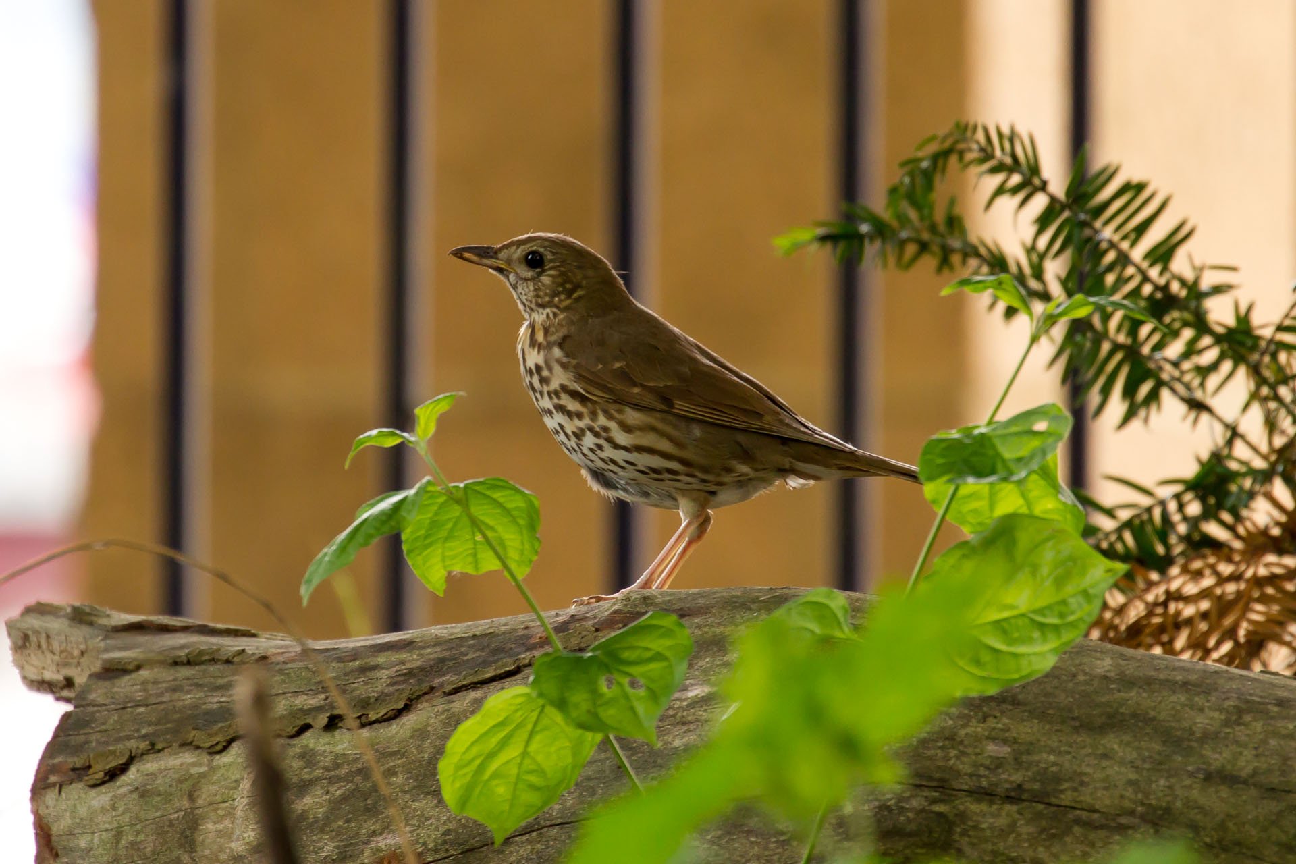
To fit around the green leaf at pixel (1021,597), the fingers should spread 0.070 meters.
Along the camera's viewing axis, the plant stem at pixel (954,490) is 0.747 meters out.
